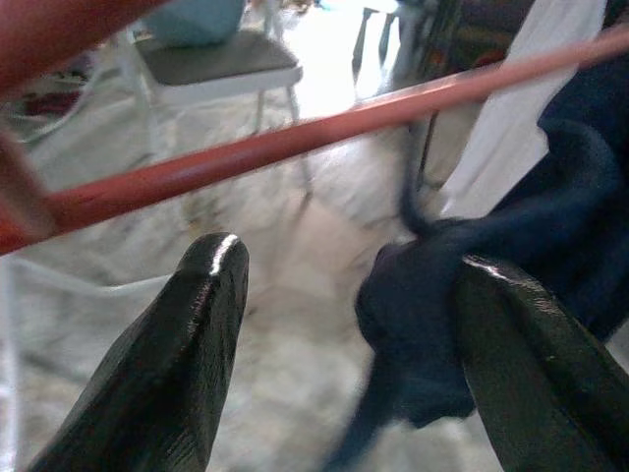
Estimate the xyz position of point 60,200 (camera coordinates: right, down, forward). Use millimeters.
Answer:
(-46, -6, 71)

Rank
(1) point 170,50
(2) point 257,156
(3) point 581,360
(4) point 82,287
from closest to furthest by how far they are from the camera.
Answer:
(3) point 581,360 → (2) point 257,156 → (4) point 82,287 → (1) point 170,50

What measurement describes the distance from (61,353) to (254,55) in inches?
31.29

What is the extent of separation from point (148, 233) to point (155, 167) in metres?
1.043

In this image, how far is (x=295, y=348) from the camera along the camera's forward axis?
0.862m

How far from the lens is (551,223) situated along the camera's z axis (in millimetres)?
99

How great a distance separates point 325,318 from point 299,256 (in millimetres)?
190

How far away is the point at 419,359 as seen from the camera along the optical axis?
10.0cm

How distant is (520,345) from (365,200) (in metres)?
1.169

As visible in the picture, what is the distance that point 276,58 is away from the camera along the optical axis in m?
0.980

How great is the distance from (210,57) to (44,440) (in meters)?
0.860

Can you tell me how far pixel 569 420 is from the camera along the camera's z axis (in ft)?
0.192

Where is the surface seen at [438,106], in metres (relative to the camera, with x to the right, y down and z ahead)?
(0.031, -0.033, 0.102)

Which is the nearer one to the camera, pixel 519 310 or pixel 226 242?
pixel 519 310

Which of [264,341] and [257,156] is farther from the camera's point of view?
[264,341]

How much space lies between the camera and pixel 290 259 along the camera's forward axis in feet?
3.341

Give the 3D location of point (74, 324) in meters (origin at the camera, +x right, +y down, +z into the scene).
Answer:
(-0.528, 0.194, 0.860)

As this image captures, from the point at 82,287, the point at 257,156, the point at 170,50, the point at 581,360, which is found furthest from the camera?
the point at 170,50

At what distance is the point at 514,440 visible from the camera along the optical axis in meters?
0.070

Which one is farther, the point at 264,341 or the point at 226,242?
the point at 264,341

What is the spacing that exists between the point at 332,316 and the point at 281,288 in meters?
0.138

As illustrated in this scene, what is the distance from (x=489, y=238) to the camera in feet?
0.308

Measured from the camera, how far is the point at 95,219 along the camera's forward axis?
71 mm
